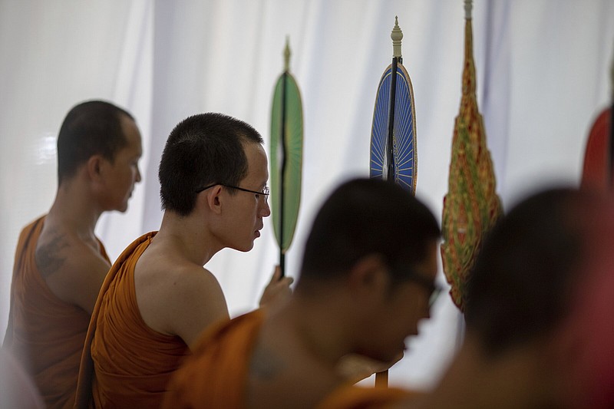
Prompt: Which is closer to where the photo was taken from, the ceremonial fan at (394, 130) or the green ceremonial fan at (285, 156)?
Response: the ceremonial fan

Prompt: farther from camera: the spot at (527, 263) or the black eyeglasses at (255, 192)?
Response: the black eyeglasses at (255, 192)

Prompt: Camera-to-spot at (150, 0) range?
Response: 3.11 m

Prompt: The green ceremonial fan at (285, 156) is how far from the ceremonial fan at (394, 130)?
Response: 0.63 m

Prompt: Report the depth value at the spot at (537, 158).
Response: 2.14 m

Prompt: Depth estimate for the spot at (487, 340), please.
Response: 1.25 m

